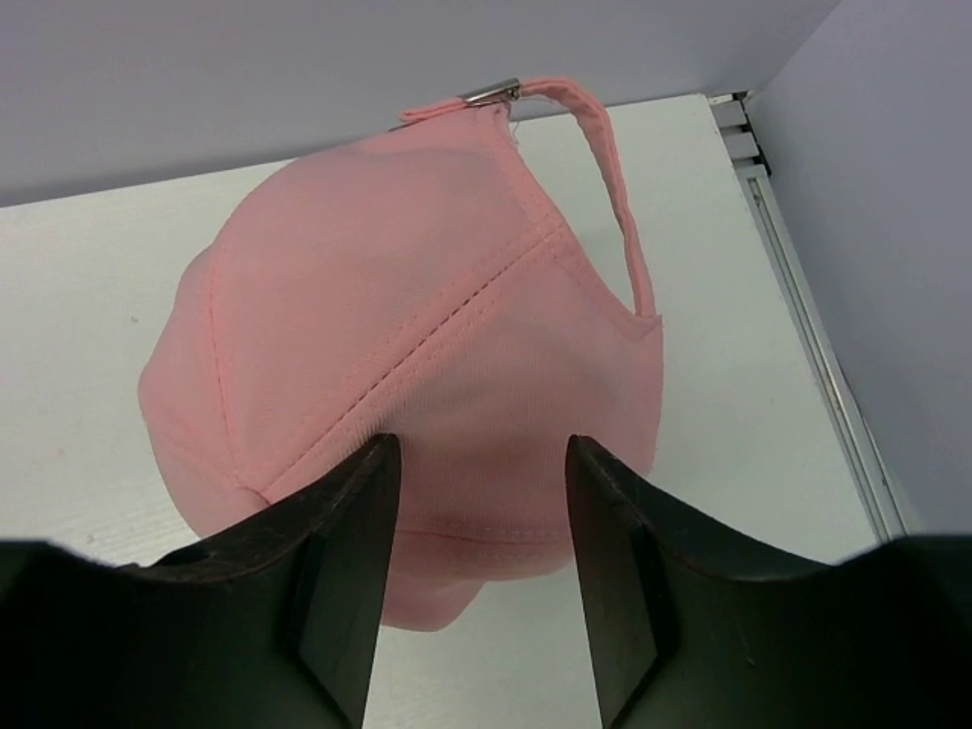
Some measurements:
how far in front of the tool tip is the pink cap, along the approach -> approx. 1.0 inches
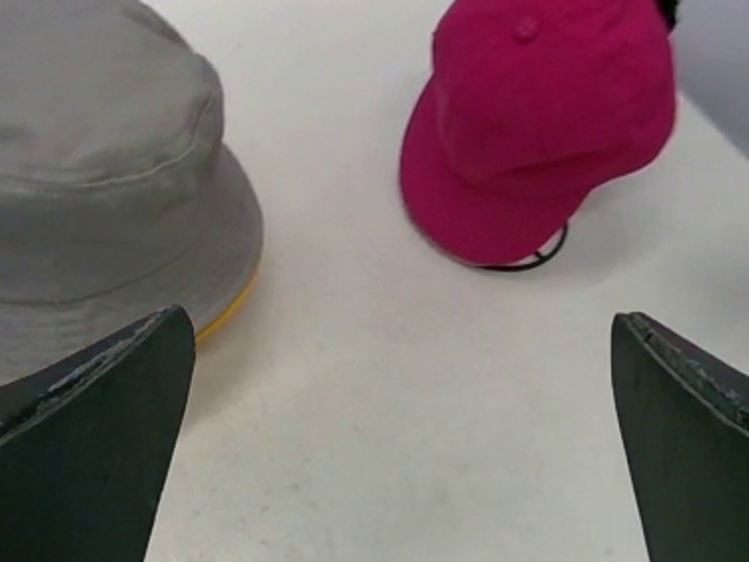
how far in front of the tool tip is the grey hat, along the approach -> approx. 6.0 inches
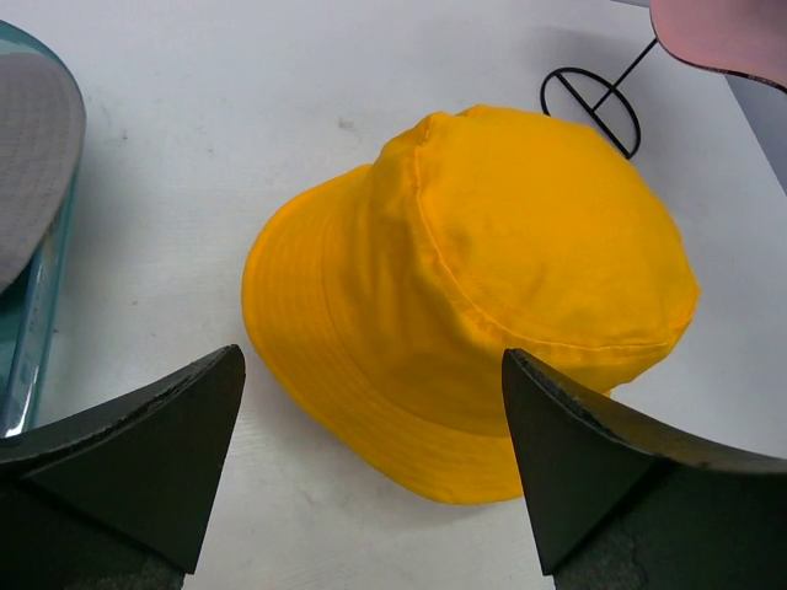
how far in front of the tool tip is the yellow hat near x=498, y=230, along the approach -> approx. 2.2 inches
